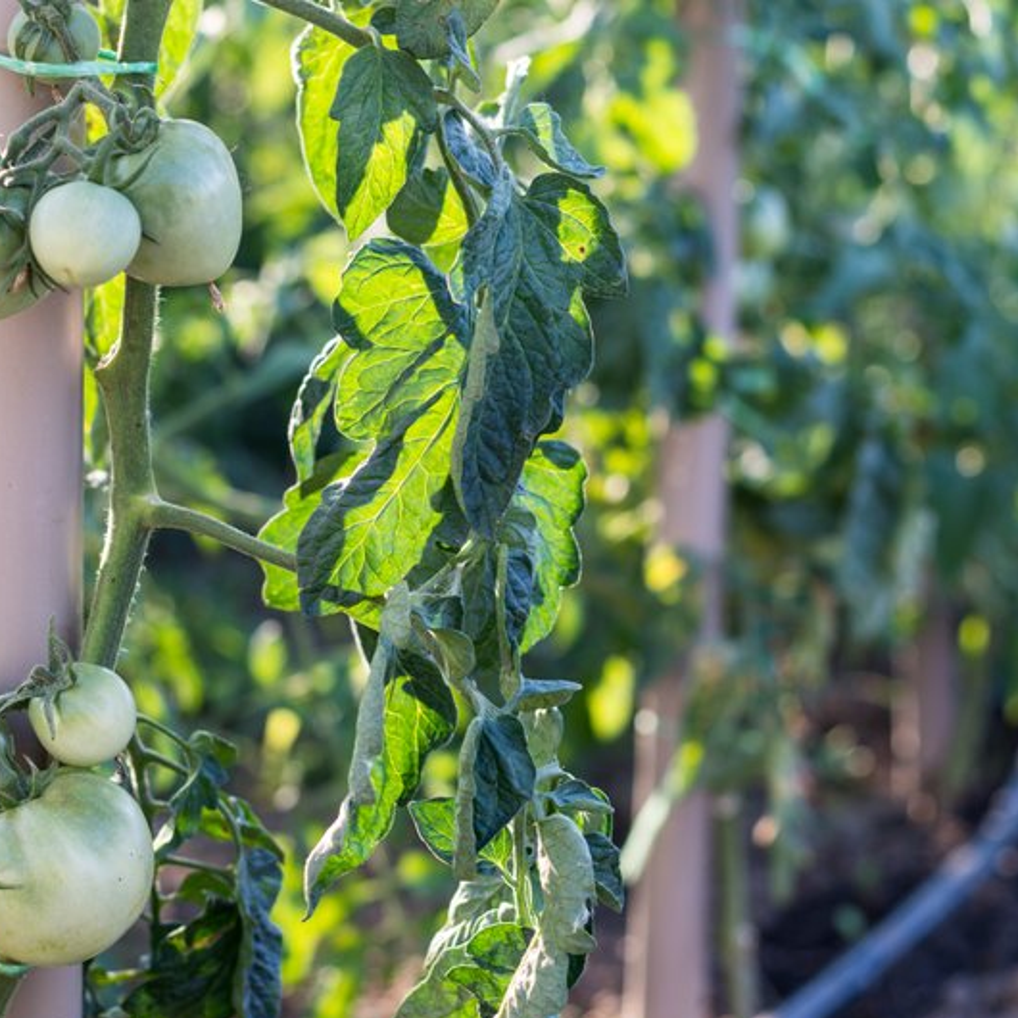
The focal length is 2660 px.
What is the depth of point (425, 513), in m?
0.972
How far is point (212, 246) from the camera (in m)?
0.967
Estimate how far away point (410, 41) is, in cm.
94.0
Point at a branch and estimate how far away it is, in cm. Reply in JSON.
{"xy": [218, 533], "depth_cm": 100.7}
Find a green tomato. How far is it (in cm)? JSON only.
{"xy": [62, 872], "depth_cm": 92.7}
